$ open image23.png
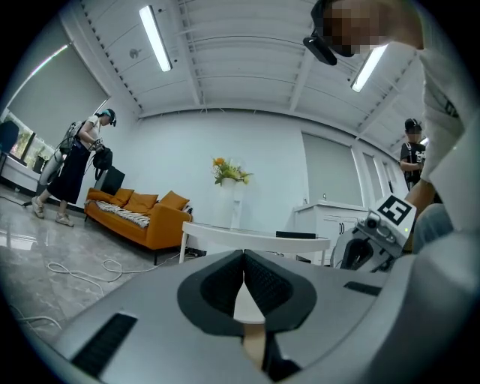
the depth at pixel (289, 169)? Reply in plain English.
I'd estimate 169 centimetres.
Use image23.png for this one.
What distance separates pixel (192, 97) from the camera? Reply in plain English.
Approximately 195 centimetres.
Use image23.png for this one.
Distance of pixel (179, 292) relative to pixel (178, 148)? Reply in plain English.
Around 229 centimetres, point to point.
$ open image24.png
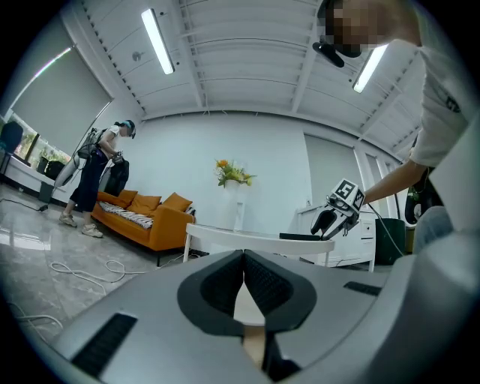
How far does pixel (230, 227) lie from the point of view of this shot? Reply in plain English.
Close to 50 centimetres.
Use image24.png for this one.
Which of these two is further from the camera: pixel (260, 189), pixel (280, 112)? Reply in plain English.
It's pixel (280, 112).
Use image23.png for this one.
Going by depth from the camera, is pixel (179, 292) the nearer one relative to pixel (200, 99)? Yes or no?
Yes
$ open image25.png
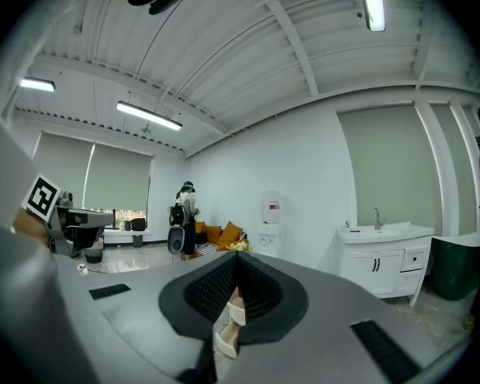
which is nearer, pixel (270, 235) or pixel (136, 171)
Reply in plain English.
Pretty sure it's pixel (270, 235).
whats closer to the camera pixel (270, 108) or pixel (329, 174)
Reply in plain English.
Pixel (329, 174) is in front.
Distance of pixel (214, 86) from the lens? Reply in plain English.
The camera is 153 centimetres from pixel (214, 86).
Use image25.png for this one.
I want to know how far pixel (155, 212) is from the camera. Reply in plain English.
312 centimetres.
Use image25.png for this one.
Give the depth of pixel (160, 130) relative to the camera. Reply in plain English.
I'd estimate 257 centimetres.
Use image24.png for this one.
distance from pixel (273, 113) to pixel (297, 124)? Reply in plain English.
Best guess: 59 centimetres.
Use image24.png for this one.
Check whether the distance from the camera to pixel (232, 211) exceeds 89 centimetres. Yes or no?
No
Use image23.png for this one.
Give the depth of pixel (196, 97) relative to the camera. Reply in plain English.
Estimated at 180 centimetres.
